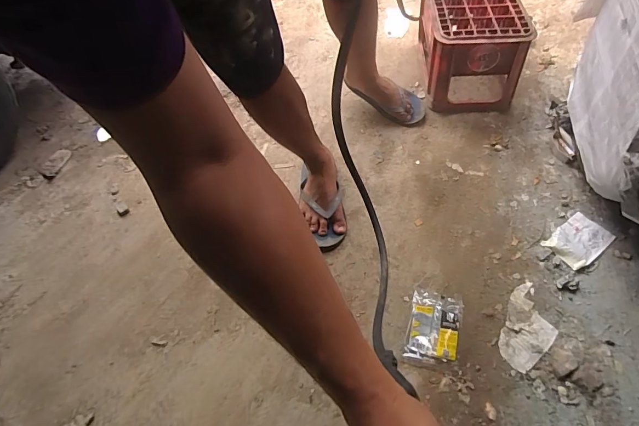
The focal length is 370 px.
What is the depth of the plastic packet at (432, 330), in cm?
80.8
